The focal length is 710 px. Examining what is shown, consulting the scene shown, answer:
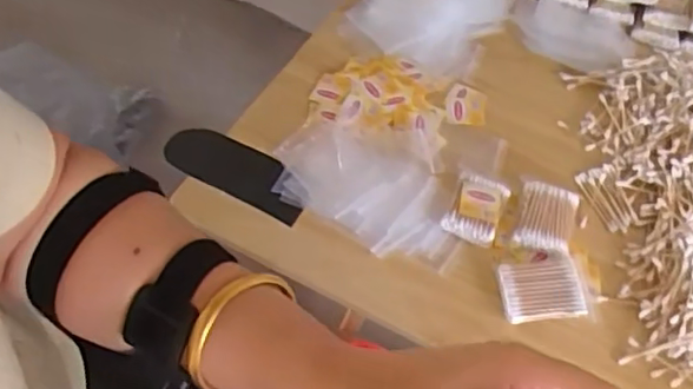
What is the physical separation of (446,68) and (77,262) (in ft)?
1.744

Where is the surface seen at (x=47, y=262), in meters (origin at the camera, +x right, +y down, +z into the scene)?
(-0.159, 0.036, 0.376)

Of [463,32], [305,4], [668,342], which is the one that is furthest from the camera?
[305,4]

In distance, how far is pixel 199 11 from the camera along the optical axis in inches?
62.40

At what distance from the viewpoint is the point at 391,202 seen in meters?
0.679

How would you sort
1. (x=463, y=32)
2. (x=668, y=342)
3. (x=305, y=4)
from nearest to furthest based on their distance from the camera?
(x=668, y=342) < (x=463, y=32) < (x=305, y=4)

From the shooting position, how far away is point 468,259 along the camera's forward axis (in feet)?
2.186

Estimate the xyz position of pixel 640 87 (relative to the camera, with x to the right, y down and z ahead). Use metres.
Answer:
(0.321, -0.117, 0.773)

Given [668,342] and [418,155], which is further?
[418,155]

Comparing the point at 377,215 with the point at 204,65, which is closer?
the point at 377,215

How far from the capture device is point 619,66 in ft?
2.610

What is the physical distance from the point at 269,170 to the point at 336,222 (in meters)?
0.096

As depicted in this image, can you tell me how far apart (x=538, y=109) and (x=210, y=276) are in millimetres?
541

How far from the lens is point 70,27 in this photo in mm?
1552

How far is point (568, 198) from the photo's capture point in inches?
27.41

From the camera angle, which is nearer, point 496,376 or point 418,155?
point 496,376

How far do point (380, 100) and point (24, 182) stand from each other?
0.474 m

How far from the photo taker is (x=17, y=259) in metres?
0.371

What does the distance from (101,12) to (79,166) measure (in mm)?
1319

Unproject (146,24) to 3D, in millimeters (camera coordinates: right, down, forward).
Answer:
(-445, -379, 1574)

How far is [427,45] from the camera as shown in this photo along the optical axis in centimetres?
80.8

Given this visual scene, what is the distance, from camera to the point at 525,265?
2.137 ft

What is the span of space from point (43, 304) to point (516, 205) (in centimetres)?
46.3
